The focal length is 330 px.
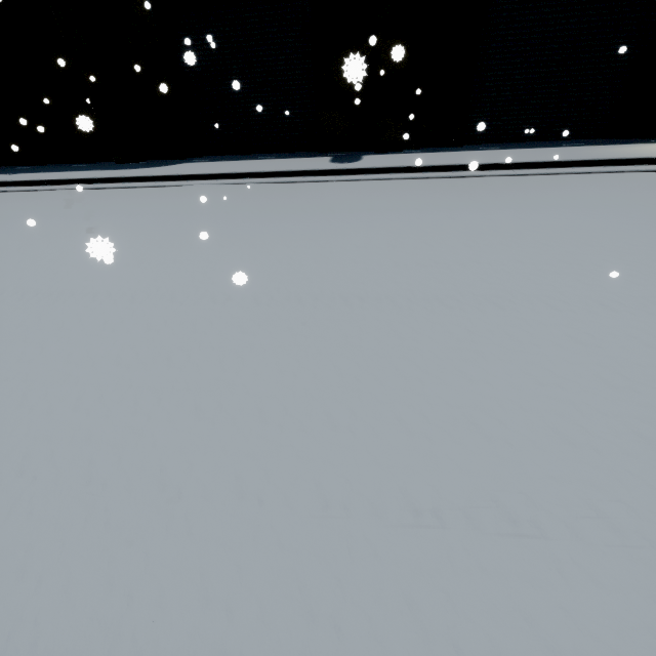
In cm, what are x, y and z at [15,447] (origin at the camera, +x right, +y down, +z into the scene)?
(-278, 106, 292)

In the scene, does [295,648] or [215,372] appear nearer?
[295,648]

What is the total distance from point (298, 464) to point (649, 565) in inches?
90.5

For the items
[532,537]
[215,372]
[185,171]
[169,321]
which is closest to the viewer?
[532,537]

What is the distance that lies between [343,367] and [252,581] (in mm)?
1954

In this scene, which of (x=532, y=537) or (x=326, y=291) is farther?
(x=326, y=291)

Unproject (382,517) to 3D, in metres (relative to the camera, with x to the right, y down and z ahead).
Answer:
(0.38, 1.32, 2.29)

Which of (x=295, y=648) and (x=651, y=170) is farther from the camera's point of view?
(x=651, y=170)

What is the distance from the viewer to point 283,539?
2.21 meters

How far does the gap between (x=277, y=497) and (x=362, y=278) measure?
11.0 ft

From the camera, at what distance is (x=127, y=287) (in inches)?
204

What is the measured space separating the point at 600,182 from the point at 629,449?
831cm

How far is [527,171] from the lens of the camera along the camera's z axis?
9.01 metres

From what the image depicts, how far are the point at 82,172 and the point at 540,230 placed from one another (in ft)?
47.3

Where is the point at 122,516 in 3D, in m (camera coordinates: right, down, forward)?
(-1.50, 1.37, 2.39)

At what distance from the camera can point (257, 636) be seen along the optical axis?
6.01ft

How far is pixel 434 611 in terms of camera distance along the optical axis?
1874mm

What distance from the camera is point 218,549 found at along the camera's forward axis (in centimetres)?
219

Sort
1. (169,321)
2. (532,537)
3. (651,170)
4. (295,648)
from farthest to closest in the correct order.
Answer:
(651,170) → (169,321) → (532,537) → (295,648)

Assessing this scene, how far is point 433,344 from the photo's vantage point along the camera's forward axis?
3.68 meters

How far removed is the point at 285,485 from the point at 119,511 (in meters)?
1.22

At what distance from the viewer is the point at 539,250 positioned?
5371 millimetres

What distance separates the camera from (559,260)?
5043 mm
